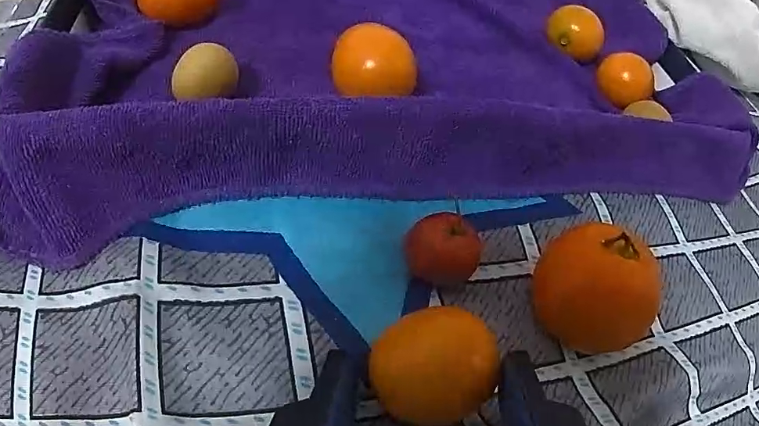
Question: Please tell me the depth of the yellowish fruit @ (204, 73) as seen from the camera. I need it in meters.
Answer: 0.146 m.

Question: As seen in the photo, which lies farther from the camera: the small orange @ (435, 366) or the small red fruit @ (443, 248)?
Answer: The small red fruit.

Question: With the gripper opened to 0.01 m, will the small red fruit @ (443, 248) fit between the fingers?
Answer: No.

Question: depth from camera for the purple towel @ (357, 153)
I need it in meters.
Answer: 0.144 m.

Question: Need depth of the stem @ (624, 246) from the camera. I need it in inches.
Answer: 5.4 in.

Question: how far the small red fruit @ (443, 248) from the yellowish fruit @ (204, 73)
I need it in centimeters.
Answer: 10.2 cm.

